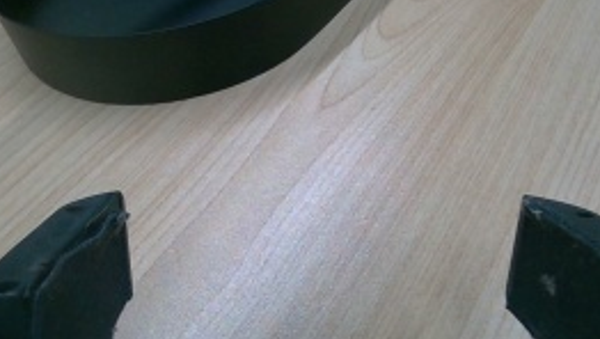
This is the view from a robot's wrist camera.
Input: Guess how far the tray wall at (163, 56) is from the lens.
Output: 17.4 cm
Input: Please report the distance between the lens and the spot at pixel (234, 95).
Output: 18.8 cm
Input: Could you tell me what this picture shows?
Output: It shows a wood-grain surface seen from above, with the curved side of a dark container at the top left and two dark gripper fingers at the lower corners.
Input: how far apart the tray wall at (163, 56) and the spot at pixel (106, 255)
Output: 10.7 cm
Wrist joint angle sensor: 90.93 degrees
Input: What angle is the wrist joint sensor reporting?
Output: The wrist joint sensor reports 90.93 degrees.
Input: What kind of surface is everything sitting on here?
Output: It is a light surface with a wood-grain pattern.
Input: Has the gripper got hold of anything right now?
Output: No, there is nothing between its fingers.
